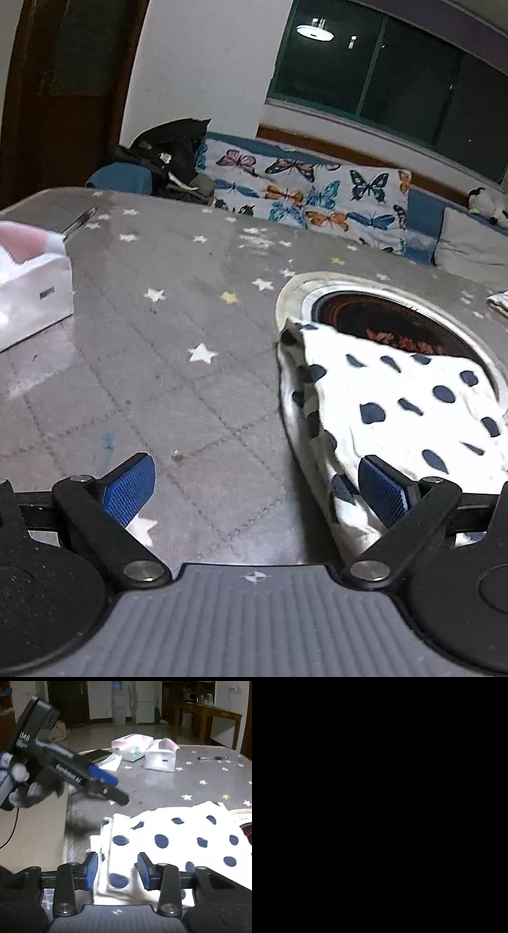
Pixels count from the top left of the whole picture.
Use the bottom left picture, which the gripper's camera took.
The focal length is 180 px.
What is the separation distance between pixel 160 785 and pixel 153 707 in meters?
4.274

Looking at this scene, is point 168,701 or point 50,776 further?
point 168,701

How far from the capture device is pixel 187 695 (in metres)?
3.312

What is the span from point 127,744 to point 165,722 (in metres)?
4.213

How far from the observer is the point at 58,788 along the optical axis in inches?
10.02

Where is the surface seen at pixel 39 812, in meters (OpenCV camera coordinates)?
(-0.720, 0.045, 1.397)

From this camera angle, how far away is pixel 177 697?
360.6cm

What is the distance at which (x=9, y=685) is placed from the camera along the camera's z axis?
2.535m

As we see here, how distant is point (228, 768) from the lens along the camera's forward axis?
52.9 cm

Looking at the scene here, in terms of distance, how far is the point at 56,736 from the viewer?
2.971 m

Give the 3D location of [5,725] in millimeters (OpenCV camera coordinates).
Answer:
(-2342, -1643, 2709)

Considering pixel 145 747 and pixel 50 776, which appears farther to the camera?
pixel 145 747

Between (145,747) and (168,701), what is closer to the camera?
(145,747)

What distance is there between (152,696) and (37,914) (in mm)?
4630

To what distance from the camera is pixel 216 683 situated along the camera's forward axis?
7.186 feet

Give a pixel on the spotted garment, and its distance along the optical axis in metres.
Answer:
(177,839), 0.229 metres

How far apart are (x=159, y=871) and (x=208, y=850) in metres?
0.156

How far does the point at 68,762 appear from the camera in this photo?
0.648 ft
